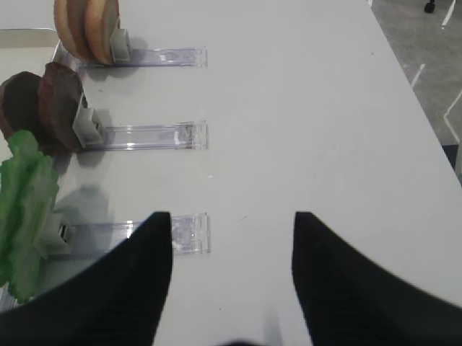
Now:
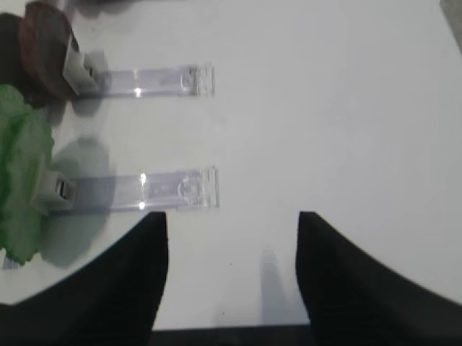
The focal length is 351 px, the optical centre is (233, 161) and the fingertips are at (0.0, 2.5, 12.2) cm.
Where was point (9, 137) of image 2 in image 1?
[25, 176]
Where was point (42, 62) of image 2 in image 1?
[57, 115]
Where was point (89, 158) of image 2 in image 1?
[90, 206]
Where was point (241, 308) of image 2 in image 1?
out of view
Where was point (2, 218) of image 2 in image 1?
[12, 249]
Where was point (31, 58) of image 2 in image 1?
[47, 110]
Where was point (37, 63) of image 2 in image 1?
[52, 115]
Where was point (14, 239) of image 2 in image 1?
[18, 272]
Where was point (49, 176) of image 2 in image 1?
[54, 217]
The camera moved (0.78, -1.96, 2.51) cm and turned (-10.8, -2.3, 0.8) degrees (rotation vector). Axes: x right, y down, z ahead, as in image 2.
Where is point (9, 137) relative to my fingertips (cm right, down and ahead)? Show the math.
In image 1: (25, 176)
Lens distortion: small
With the camera's turn undone = (25, 176) rotated by (10.8, 2.3, -0.8) degrees = (42, 113)
Disparity in x = 42 - 9 = 33 px
Pixels from centre = 42 - 233 = -191 px
Depth = (focal length * move right - pixels from centre * move ahead) / disparity = (351 * 0.78 - (-191) * 2.51) / 33 = (273.78 - (-479.41)) / 33 = 753.19 / 33 = 22.8 cm
Right of the camera ≈ -14.3 cm
Down from the camera ≈ -1.6 cm
From the fingertips = (right, down, depth) - fingertips = (-14.3, -1.6, 22.8) - (0.0, 2.5, 12.2) = (-14.3, -4.1, 10.6) cm
Is that point where the fingertips would close? no
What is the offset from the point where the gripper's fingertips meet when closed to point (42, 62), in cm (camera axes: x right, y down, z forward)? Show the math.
In image 1: (57, 115)
Lens distortion: small
With the camera's turn undone = (57, 115) rotated by (10.8, 2.3, -0.8) degrees = (66, 49)
Disparity in x = 66 - 42 = 24 px
Pixels from centre = 66 - 233 = -167 px
Depth = (focal length * move right - pixels from centre * move ahead) / disparity = (351 * 0.78 - (-167) * 2.51) / 24 = (273.78 - (-419.17)) / 24 = 692.95 / 24 = 28.9 cm
Right of the camera ≈ -15.5 cm
Down from the camera ≈ -8.1 cm
From the fingertips = (right, down, depth) - fingertips = (-15.5, -8.1, 28.9) - (0.0, 2.5, 12.2) = (-15.5, -10.6, 16.7) cm
Is that point where the fingertips would close? no
